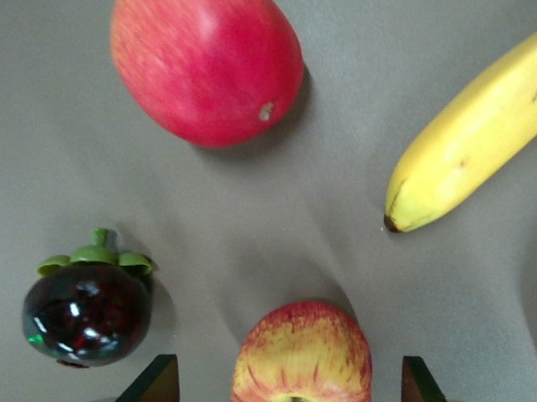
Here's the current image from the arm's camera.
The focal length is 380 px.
Horizontal move in the image needed to bring the banana seen at <498, 135> to the apple seen at <302, 385>: left.
In this shot, the vertical image direction of the banana seen at <498, 135> with respect to the apple seen at <302, 385> is up.
